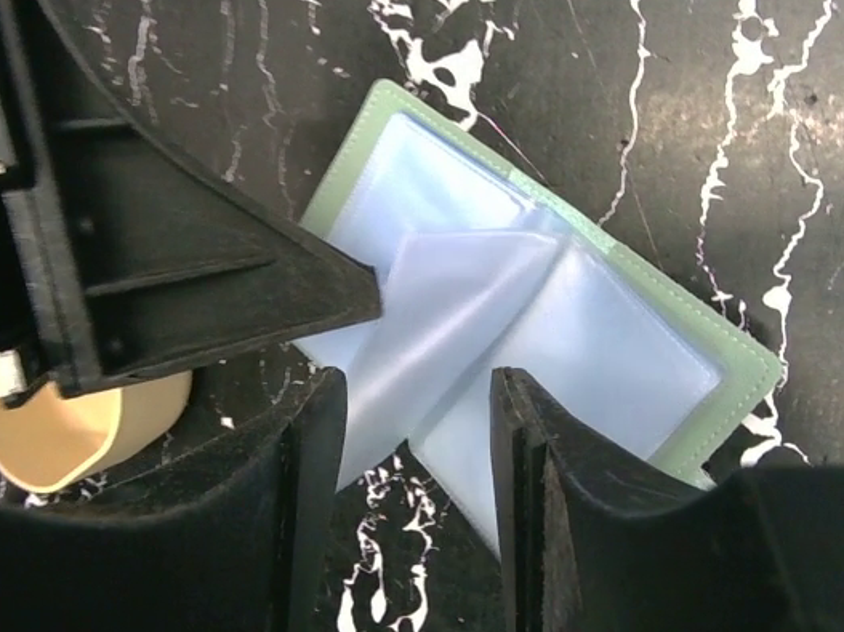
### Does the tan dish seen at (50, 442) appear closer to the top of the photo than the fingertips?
no

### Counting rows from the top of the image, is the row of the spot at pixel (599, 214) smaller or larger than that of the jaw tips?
smaller

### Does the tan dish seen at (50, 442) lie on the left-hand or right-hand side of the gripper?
left

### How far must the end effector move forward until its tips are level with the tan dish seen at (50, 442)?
6 cm

